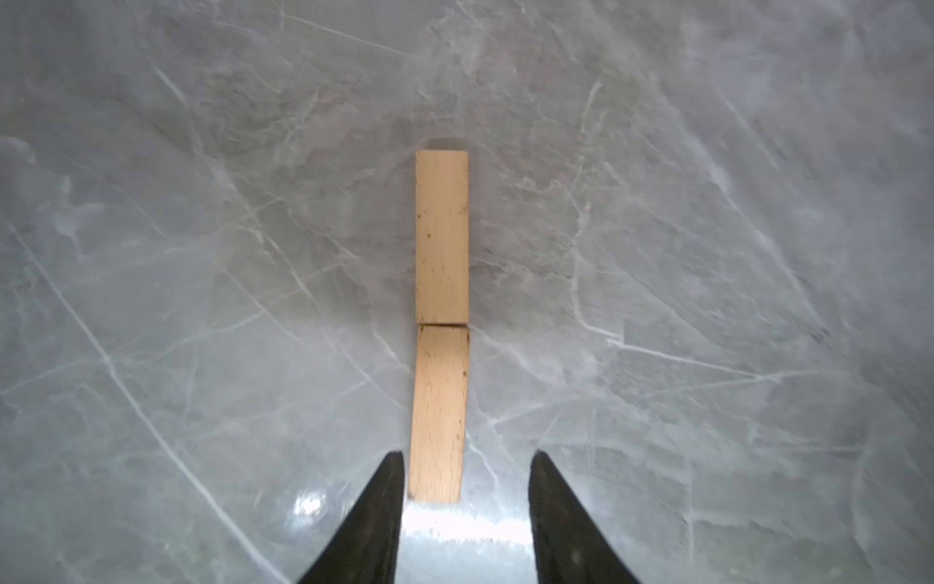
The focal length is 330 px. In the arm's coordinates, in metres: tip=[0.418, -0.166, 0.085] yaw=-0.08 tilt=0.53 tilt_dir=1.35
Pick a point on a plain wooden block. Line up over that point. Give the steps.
Plain wooden block: pixel (442, 208)
Going straight down, the gripper lands at: (455, 413)
Error right in the picture ~ -0.006 m
Error up in the picture ~ 0.088 m
Picture right, in the arm's axes = (cos(yaw), sin(yaw)) = (cos(-0.08), sin(-0.08)) = (0.997, -0.080)
Picture up, in the arm's axes = (-sin(yaw), cos(yaw)) = (0.080, 0.997)
Move = error right * picture right + error up * picture up = -0.006 * (0.997, -0.080) + 0.088 * (0.080, 0.997) = (0.001, 0.088) m
Goal = tip + move = (0.418, -0.166) + (0.001, 0.088) = (0.419, -0.078) m
Distance to move = sqrt(0.001**2 + 0.088**2) = 0.088 m
Lined up to begin with (within 0.02 m)? 0.088 >= 0.02, so no
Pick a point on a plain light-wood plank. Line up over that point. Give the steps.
Plain light-wood plank: pixel (442, 357)
Going straight down, the gripper lands at: (455, 413)
Error right in the picture ~ -0.006 m
Error up in the picture ~ 0.024 m
Picture right, in the arm's axes = (cos(yaw), sin(yaw)) = (cos(-0.08), sin(-0.08)) = (0.997, -0.080)
Picture up, in the arm's axes = (-sin(yaw), cos(yaw)) = (0.080, 0.997)
Move = error right * picture right + error up * picture up = -0.006 * (0.997, -0.080) + 0.024 * (0.080, 0.997) = (-0.004, 0.024) m
Goal = tip + move = (0.418, -0.166) + (-0.004, 0.024) = (0.414, -0.142) m
Distance to move = sqrt((-0.004)**2 + 0.024**2) = 0.024 m
Lined up to begin with (within 0.02 m)? 0.024 >= 0.02, so no
